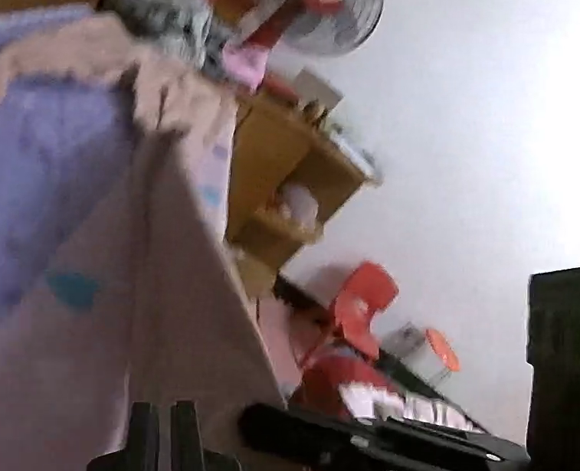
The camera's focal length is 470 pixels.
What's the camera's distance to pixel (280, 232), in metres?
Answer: Roughly 1.765 metres
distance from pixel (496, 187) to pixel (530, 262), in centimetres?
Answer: Roughly 45.1 centimetres
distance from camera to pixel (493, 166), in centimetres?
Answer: Roughly 187.0 centimetres
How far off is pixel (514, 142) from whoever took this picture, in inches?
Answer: Roughly 70.8 inches
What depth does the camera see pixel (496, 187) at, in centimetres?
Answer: Roughly 192.0 centimetres
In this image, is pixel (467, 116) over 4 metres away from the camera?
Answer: No
